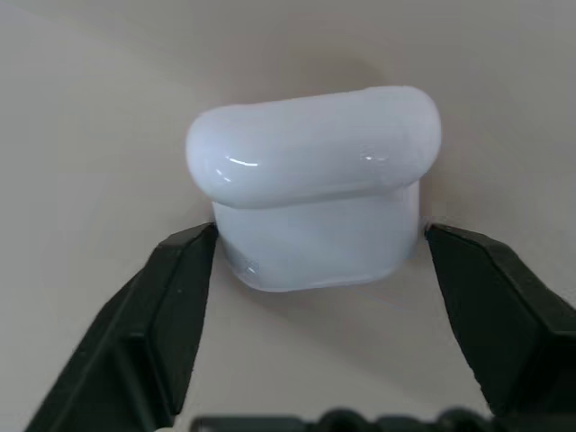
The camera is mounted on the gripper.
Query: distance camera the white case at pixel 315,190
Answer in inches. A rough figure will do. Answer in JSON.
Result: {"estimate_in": 3}
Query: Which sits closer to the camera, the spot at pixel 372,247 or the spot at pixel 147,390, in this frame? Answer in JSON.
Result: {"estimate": "spot at pixel 147,390"}
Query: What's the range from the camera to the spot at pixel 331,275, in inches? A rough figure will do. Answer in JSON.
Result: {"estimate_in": 4}
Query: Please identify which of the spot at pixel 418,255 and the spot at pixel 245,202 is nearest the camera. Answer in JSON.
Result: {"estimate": "spot at pixel 245,202"}
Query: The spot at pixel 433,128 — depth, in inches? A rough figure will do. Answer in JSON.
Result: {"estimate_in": 3}
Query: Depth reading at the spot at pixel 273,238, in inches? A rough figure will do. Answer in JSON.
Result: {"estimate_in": 3}
